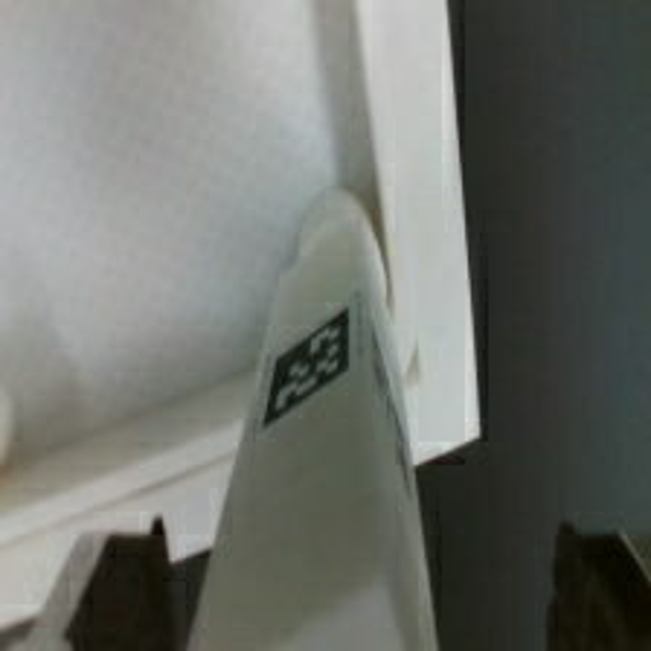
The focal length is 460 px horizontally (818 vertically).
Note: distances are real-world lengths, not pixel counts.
Distance between point 71,68 and point 629,242 please
Answer: 9.0 inches.
I want to know how far point 292,300 is from the camera.
Answer: 5.3 inches.
Please determine how far apart point 326,140 and point 30,324 are.
Answer: 5.3 inches.
If I'm looking through this camera, how far away is point 30,324?
Answer: 7.8 inches.
Distance of point 71,68 from the lens?
Answer: 6.9 inches.
